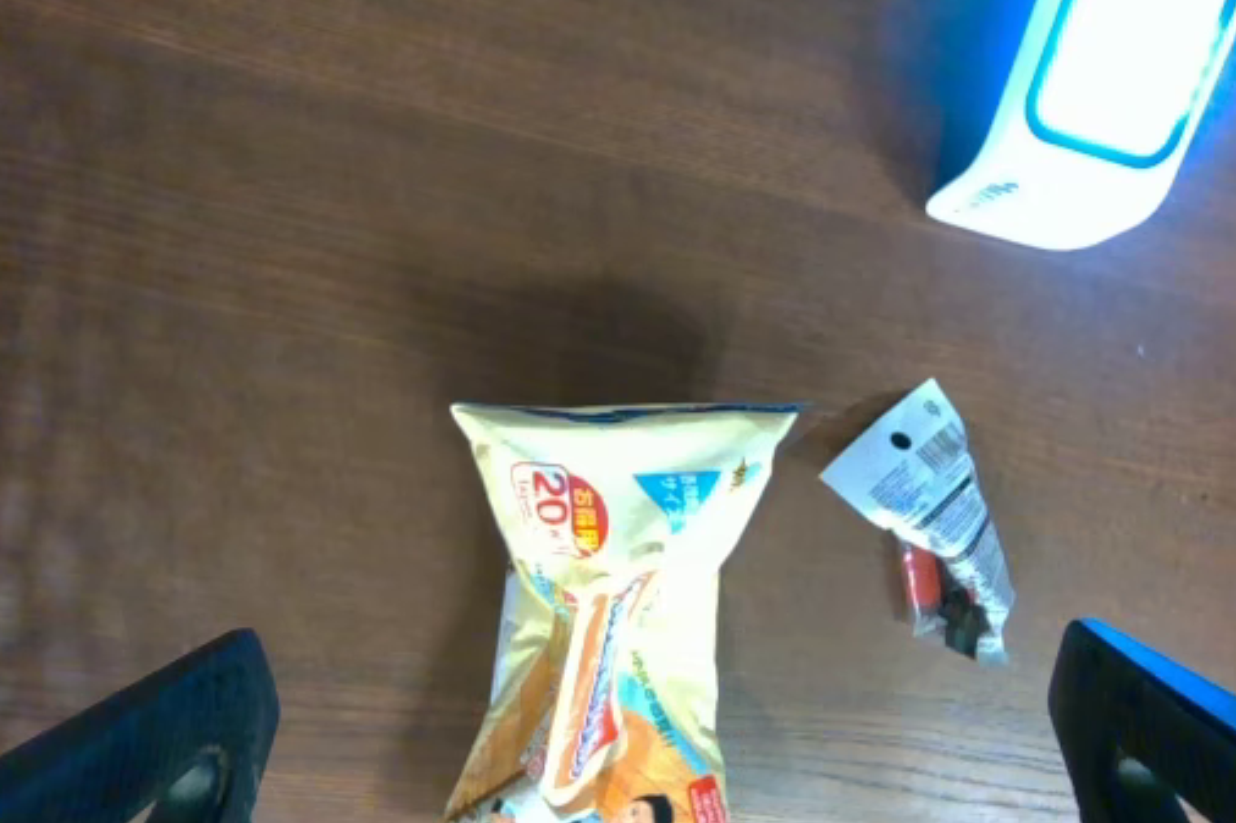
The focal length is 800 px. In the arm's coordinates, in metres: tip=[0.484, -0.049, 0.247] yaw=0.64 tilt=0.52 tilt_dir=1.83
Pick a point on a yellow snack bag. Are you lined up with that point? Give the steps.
Yellow snack bag: pixel (626, 484)
Spot straight below the gripper: (556, 499)
Offset right in the image ≈ 0.026 m
Offset up in the image ≈ 0.004 m
Image right, in the arm's axes = (cos(yaw), sin(yaw)) = (cos(0.64), sin(0.64)) = (0.802, 0.597)
Image up, in the arm's axes = (-sin(yaw), cos(yaw)) = (-0.597, 0.802)
Move = offset right * image right + offset up * image up = 0.026 * (0.802, 0.597) + 0.004 * (-0.597, 0.802) = (0.018, 0.019) m
Target = tip + move = (0.484, -0.049) + (0.018, 0.019) = (0.502, -0.030) m
Distance to move = sqrt(0.018^2 + 0.019^2) = 0.026 m
Lined up (within 0.02 m)? 0.026 >= 0.02, so no
